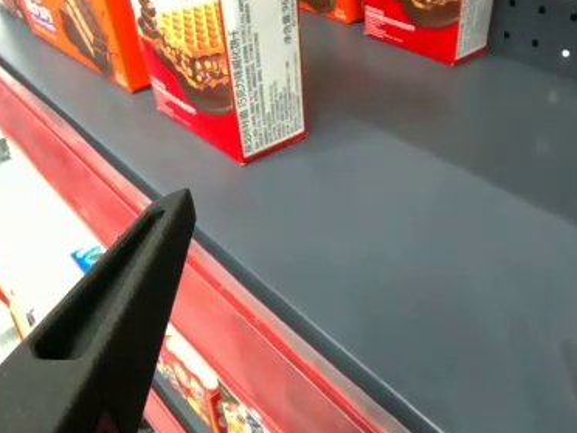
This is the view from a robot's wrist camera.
estimated 3D distance, the spot at 435,129 to the spot at 413,166:
3.6cm.
the spot at 435,129 depth from viewpoint:
26.9cm.
the spot at 374,278 vs the spot at 413,166 farther:
The spot at 413,166.
farther one between the spot at 473,365 and the spot at 342,159:
The spot at 342,159.
camera range to the spot at 402,359:
17.1cm.
the spot at 402,359 / the spot at 342,159 distance:
11.7cm.
